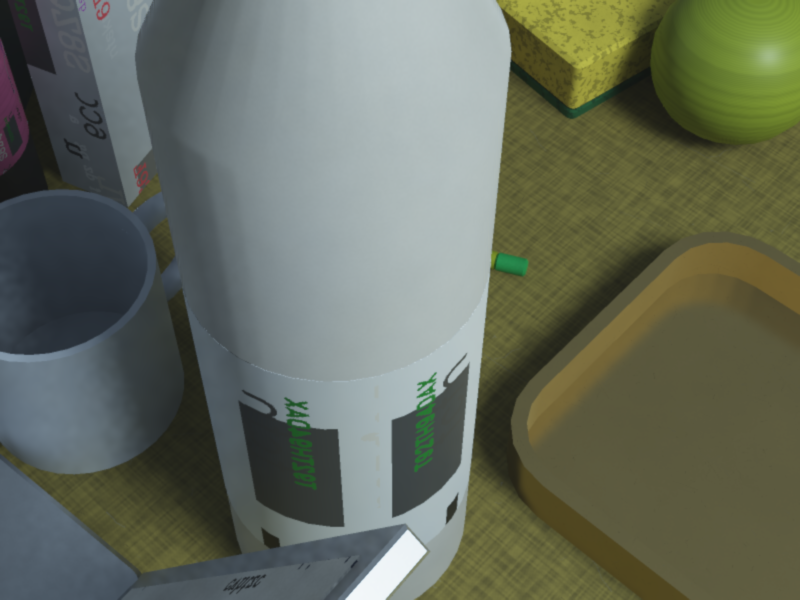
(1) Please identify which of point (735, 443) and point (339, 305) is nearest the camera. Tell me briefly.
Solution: Point (339, 305) is closer.
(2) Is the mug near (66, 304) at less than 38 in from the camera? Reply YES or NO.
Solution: YES
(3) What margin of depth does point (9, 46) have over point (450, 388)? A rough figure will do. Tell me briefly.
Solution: Point (9, 46) is 9 in farther back.
